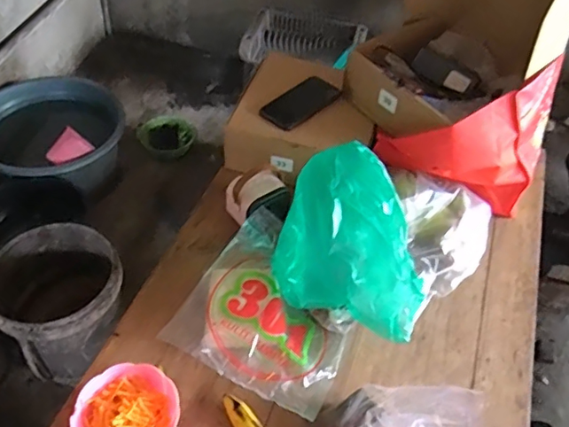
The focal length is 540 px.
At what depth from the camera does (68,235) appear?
150.4 centimetres

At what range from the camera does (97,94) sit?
2017 mm

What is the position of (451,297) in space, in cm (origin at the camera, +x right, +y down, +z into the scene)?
(27.5, 13.8, 88.7)

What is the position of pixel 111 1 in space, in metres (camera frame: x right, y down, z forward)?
(-0.843, -1.032, 2.616)

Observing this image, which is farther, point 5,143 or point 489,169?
point 5,143

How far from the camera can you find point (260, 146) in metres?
1.001

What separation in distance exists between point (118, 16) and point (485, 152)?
225.2 centimetres

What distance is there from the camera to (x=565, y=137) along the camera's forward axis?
8.216 feet

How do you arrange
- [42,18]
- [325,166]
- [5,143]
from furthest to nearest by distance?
1. [42,18]
2. [5,143]
3. [325,166]

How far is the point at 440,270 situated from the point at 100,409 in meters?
0.557

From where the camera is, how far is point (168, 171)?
1972 millimetres

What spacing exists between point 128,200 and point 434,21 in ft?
4.186

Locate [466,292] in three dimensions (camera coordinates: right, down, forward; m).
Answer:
(0.303, 0.132, 0.896)

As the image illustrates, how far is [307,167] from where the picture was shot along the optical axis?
77.0cm

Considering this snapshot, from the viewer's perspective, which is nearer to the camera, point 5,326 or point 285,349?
point 285,349

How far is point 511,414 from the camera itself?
2.489ft

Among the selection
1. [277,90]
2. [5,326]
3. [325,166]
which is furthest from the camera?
[5,326]

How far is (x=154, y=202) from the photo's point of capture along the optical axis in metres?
1.941

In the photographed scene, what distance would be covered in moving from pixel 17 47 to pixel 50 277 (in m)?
1.017

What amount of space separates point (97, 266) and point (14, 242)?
251 mm

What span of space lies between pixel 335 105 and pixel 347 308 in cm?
43.8

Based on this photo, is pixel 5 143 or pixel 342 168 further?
pixel 5 143

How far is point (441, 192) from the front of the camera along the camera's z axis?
0.923m
